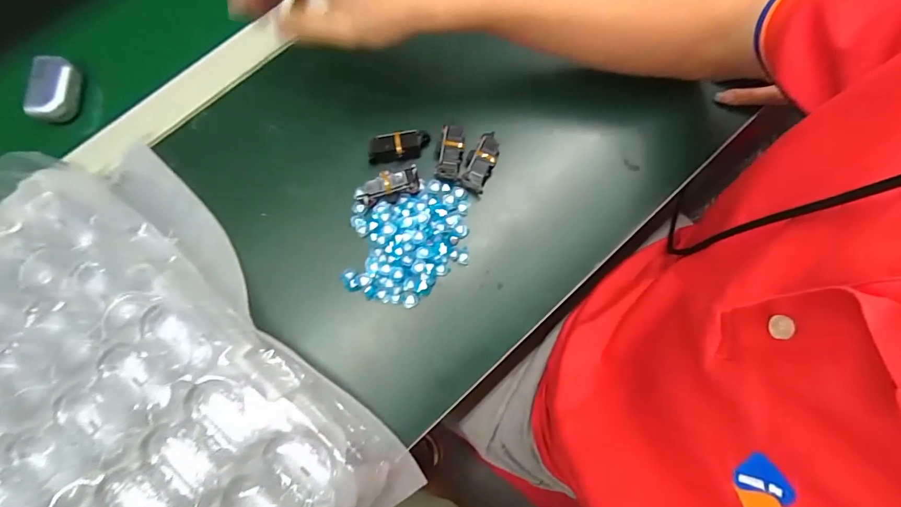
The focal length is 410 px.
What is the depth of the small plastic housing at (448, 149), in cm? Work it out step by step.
Edge pixels: (456, 124), (446, 180)
True size ~ 5.0 cm
Apparent size = sqrt((456 - 446)**2 + (180 - 124)**2) = 57 px
Depth = focal length * true size / apparent size = 410 * 5.0 / 57 = 36.0 cm
